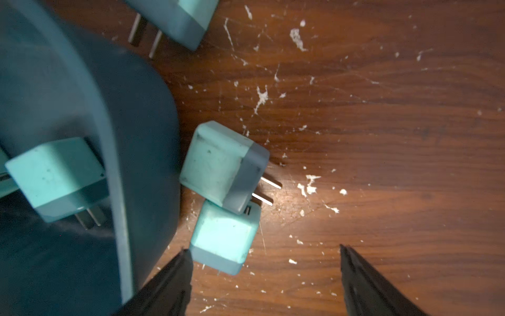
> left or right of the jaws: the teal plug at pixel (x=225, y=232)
Left.
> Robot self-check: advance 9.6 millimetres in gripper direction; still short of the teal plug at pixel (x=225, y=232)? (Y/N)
Y.
